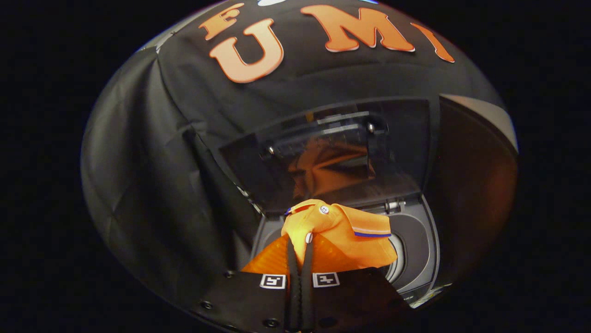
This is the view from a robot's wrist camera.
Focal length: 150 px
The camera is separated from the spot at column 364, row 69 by 342 mm.
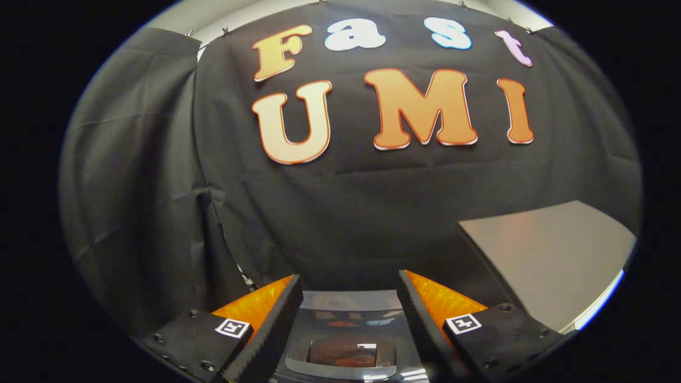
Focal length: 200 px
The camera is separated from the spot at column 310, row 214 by 749 mm.
